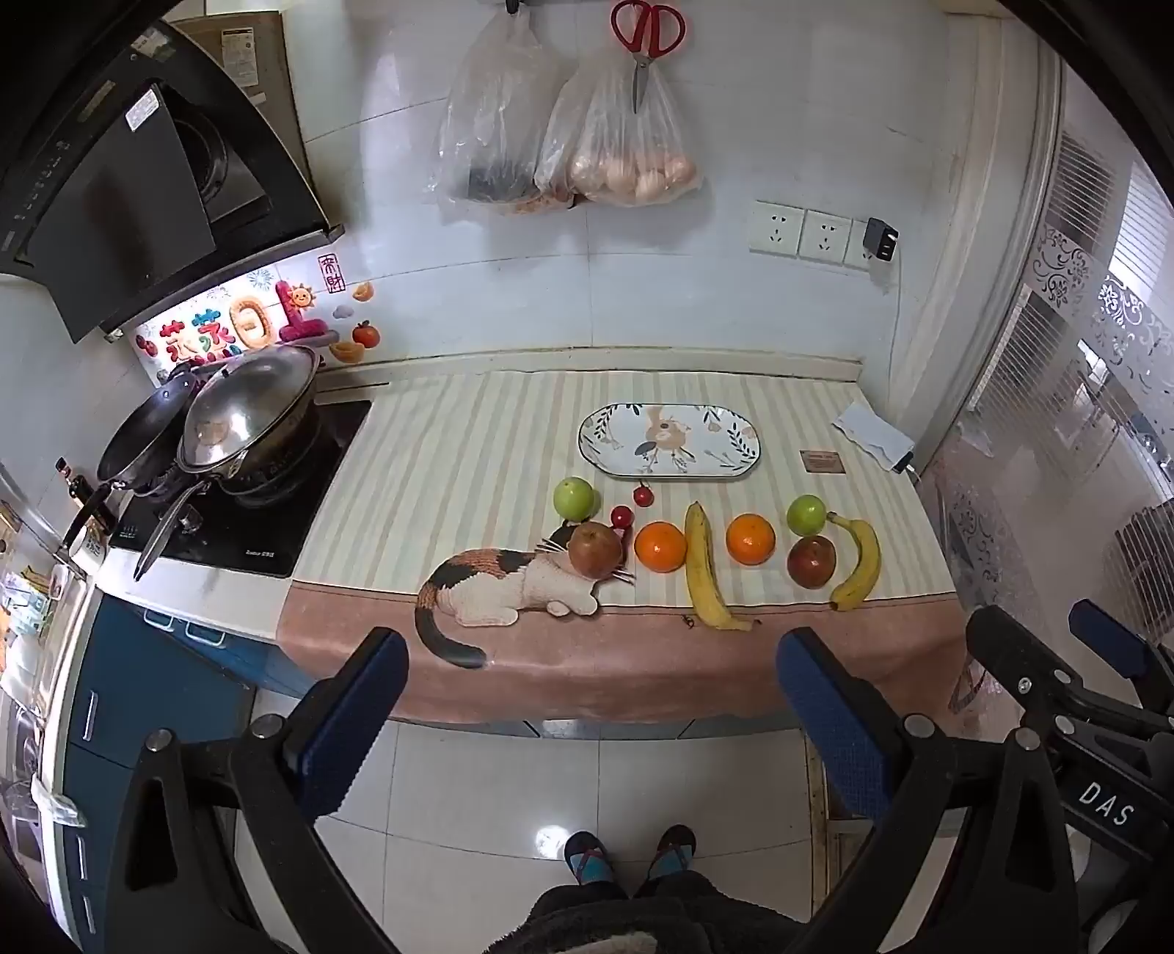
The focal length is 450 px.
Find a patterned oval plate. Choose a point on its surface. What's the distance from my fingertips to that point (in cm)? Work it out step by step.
Where the fingertips would meet: pixel (589, 615), depth ≈ 13.1 cm
Patterned oval plate: pixel (703, 442), depth ≈ 69.6 cm
Ahead = object depth - fingertip depth = 69.6 - 13.1 = 56.5 cm
Right of the fingertips ≈ 17.9 cm
Down from the fingertips ≈ -12.4 cm
Straight-line distance = √(ahead² + right² + down²) = √(56.5² + 17.9² + (-12.4)²) = 60.6 cm
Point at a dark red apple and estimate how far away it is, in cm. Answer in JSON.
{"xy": [813, 558], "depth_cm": 50.4}
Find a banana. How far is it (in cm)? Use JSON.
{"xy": [698, 548], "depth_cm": 54.4}
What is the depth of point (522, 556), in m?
0.584
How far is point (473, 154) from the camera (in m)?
0.425
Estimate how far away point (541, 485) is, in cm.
66.0
